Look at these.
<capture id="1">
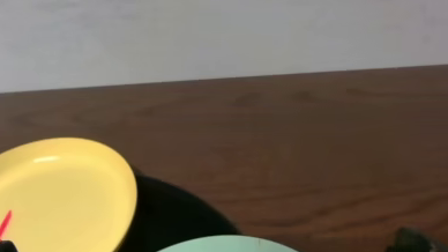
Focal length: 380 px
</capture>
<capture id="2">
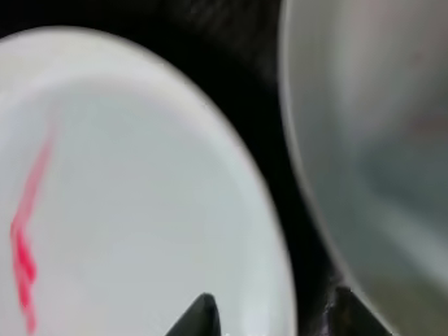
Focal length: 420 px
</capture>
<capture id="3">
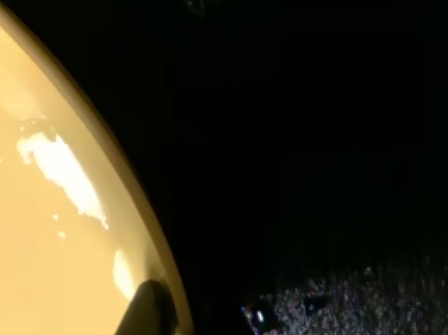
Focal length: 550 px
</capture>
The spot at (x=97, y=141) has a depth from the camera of 91 mm.
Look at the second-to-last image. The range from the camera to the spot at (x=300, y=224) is 131 mm.
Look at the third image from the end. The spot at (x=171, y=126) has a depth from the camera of 490 mm.
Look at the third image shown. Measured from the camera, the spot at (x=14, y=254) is 103 mm away.
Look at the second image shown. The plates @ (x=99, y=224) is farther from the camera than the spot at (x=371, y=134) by 53 mm.
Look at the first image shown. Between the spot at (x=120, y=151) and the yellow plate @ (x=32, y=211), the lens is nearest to the yellow plate @ (x=32, y=211).
